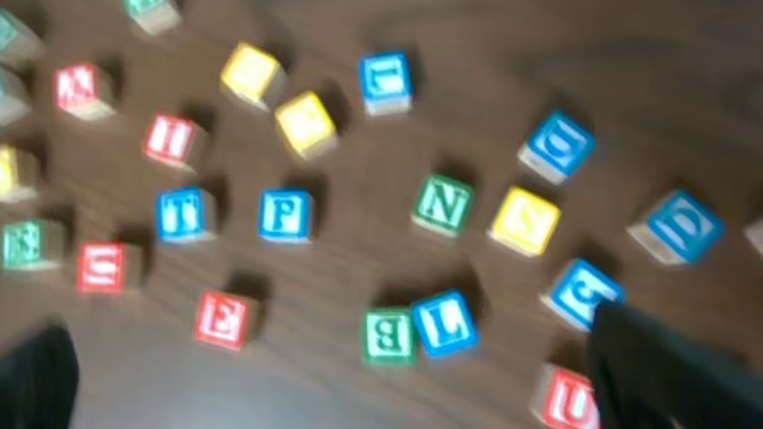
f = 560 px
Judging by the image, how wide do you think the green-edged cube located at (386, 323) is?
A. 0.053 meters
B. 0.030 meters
B
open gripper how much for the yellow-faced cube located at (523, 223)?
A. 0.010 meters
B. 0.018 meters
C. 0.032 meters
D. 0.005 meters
C
